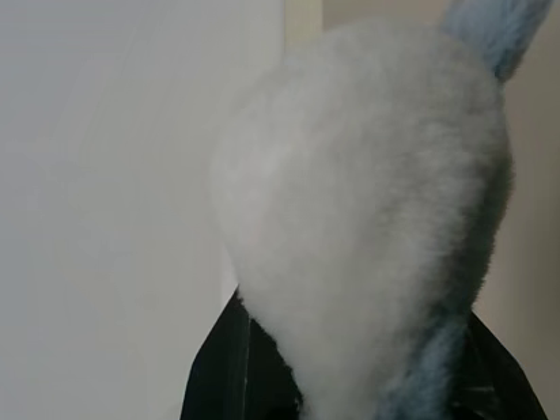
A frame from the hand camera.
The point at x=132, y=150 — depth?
56.6 centimetres
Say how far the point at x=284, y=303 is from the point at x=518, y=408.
3.0 centimetres
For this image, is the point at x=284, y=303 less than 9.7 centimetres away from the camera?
yes
